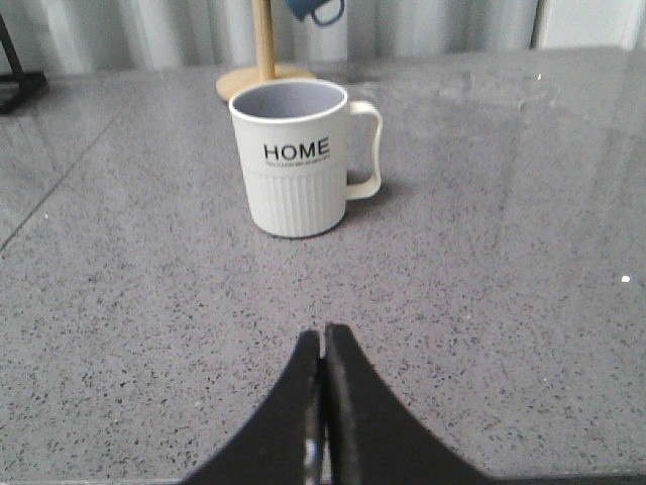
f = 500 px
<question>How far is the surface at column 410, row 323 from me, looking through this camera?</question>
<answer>About 0.297 metres.</answer>
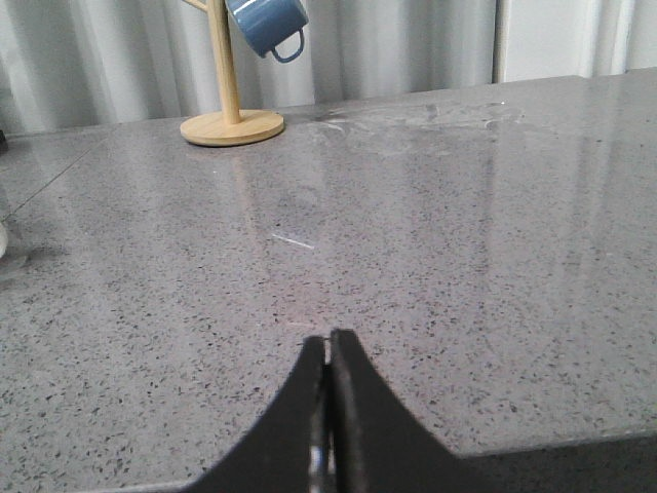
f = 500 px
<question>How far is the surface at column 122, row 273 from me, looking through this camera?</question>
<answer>About 0.332 metres.</answer>
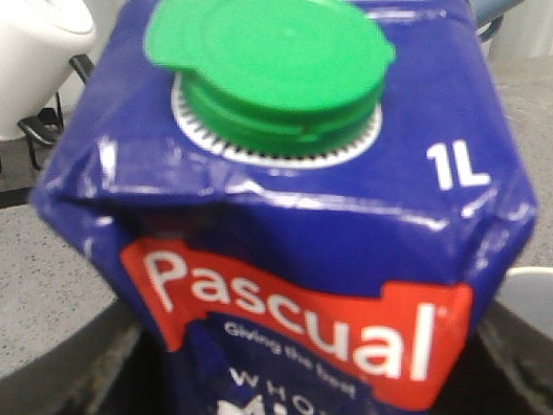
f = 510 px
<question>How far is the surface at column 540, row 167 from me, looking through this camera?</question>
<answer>About 0.469 metres.</answer>
